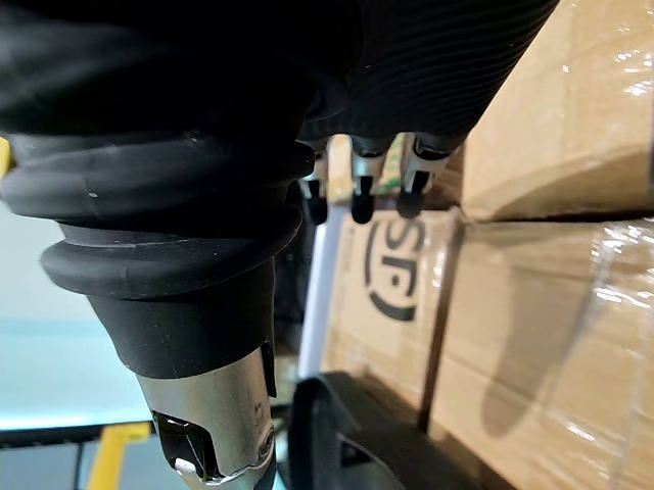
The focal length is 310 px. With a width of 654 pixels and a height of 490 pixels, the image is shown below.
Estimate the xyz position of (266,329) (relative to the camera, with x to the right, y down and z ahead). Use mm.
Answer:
(-14, 19, 80)

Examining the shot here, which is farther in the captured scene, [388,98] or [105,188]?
[388,98]

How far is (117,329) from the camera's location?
2.56 inches

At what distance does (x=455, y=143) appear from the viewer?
116 mm

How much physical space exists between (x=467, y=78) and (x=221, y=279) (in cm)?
7.8

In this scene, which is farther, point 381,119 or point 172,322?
point 381,119

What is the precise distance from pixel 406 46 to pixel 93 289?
0.078 meters

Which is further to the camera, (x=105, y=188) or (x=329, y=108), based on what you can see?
(x=329, y=108)

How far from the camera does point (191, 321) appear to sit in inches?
2.55

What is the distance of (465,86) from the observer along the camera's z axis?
81mm

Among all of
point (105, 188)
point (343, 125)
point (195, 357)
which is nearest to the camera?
point (105, 188)

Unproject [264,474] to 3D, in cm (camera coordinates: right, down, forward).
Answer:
(-1.8, 7.2, 10.2)

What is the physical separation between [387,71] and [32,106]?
0.068 m

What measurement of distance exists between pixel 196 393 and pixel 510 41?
4.32 inches

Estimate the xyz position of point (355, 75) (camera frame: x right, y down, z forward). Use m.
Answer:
(0.008, -0.041, 0.069)

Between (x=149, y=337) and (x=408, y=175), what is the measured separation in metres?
0.133

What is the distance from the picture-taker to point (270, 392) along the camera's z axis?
0.100m

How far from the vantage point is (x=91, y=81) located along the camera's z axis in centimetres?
4.0

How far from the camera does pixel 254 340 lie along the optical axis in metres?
0.077

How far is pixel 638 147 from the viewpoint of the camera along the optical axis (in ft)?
0.494

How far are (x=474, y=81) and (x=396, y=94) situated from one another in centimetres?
2.0

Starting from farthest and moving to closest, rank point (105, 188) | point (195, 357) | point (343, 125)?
point (343, 125)
point (195, 357)
point (105, 188)

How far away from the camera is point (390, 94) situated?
0.082 meters
